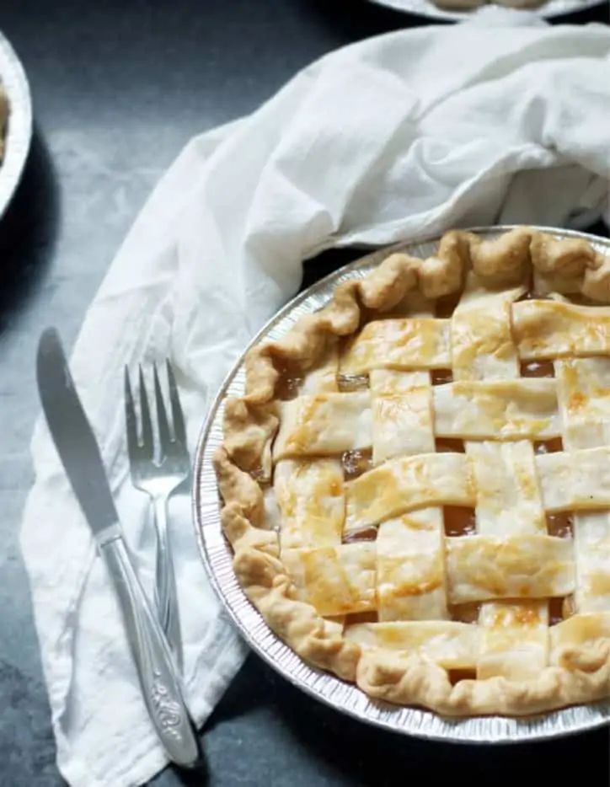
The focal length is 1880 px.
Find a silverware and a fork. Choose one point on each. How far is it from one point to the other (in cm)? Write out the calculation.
Silverware: pixel (114, 551), depth ≈ 80.6 cm
Fork: pixel (160, 484), depth ≈ 82.8 cm
Gap across the image ≈ 3.3 cm
Depth gap = 82.8 − 80.6 = 2.2 cm
Total distance = √(gap across the image² + depth gap²) = √(3.3² + 2.2²) = 4.0 cm
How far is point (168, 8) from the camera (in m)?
1.04
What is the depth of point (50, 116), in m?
1.01
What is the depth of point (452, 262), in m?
0.83
